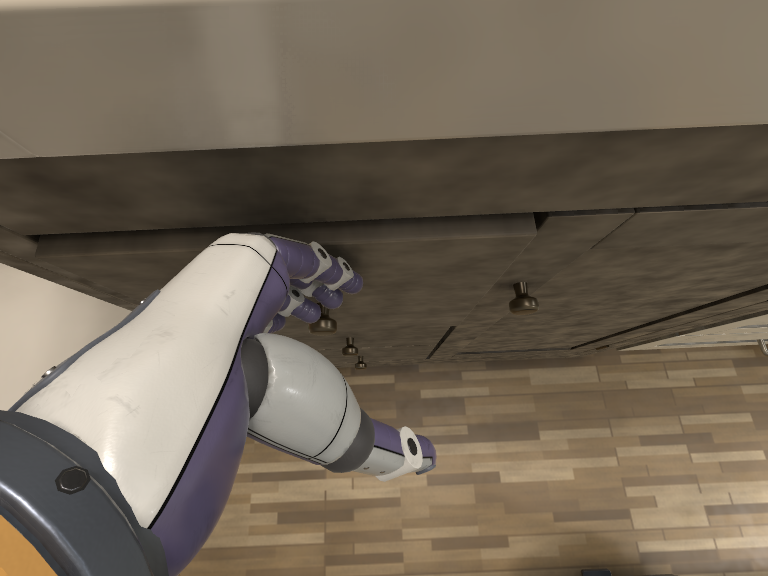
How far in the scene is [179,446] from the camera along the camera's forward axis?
66 millimetres

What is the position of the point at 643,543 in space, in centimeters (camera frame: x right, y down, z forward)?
(56.6, 55.7, 77.4)

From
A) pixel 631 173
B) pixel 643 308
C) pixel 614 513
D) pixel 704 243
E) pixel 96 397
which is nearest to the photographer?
pixel 96 397

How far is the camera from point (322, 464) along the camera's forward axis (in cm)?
11.3

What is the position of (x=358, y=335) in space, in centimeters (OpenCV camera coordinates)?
(-3.6, 6.8, 50.7)

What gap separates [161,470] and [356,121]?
0.328 ft

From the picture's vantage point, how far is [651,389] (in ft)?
2.870

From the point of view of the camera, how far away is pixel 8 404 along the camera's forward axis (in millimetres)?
469

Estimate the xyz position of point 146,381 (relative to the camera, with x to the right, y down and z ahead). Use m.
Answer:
(-0.046, 0.018, 0.069)

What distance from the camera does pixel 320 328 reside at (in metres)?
0.292

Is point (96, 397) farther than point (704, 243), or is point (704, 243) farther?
point (704, 243)

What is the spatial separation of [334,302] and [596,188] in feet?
0.503

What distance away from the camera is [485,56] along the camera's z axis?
0.090 meters

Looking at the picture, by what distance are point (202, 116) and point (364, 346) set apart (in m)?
0.519

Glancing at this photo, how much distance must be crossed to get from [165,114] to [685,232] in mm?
285

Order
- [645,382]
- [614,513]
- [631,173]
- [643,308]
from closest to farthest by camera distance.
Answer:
[631,173] < [643,308] < [614,513] < [645,382]

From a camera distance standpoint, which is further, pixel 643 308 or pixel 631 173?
pixel 643 308

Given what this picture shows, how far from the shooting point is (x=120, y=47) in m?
0.084

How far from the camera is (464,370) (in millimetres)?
896

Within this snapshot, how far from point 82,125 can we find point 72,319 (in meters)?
0.540

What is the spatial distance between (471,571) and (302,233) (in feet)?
2.900

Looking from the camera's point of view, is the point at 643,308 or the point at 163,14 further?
the point at 643,308

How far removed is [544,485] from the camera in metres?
0.812
